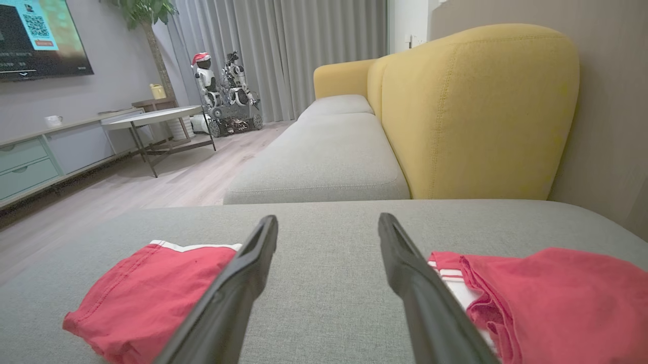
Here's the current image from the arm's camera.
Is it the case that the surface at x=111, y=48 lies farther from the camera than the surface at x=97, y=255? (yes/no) Yes
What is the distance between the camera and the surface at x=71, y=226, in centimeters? 141.5 centimeters
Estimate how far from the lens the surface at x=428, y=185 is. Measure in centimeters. 63.6 centimeters
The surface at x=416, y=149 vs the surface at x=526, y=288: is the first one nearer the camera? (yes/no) No
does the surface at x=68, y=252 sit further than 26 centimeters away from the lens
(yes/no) Yes
